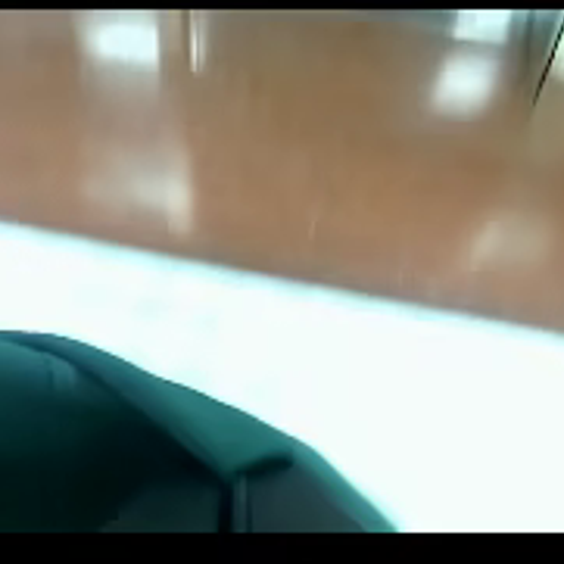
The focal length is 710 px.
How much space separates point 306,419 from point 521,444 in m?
0.208

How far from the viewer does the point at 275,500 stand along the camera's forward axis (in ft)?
0.473

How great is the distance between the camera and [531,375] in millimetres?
762

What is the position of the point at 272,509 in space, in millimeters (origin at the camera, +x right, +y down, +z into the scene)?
(-2, 45, 141)

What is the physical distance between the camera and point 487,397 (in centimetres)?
74.2

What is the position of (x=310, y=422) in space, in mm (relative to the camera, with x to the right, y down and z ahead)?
(28, 140, 713)

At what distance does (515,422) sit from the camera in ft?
2.380

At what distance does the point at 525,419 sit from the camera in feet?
2.388

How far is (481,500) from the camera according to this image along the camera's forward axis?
2.193 ft

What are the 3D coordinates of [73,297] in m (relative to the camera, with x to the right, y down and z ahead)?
(-0.236, 0.017, 0.791)

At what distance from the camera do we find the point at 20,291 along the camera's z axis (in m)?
0.792

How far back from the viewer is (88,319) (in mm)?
774

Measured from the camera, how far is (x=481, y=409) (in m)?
0.733

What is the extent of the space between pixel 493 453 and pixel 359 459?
129 mm
